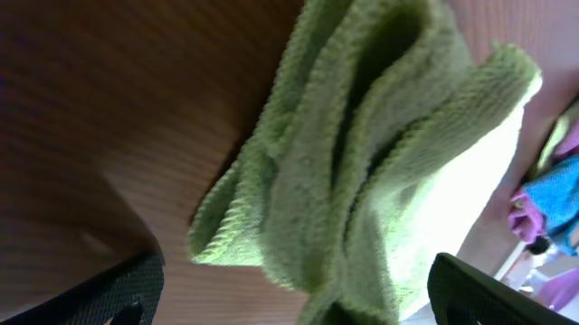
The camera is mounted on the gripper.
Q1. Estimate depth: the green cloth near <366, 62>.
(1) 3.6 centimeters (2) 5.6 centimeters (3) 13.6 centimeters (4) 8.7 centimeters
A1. 4

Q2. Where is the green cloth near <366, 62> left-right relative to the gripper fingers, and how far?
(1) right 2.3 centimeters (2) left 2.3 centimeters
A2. 1

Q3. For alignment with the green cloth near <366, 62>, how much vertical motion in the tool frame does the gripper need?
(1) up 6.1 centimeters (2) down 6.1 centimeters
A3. 1

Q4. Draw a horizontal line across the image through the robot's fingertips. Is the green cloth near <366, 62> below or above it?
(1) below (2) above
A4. 2

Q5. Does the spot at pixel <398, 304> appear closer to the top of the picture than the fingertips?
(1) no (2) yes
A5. 1

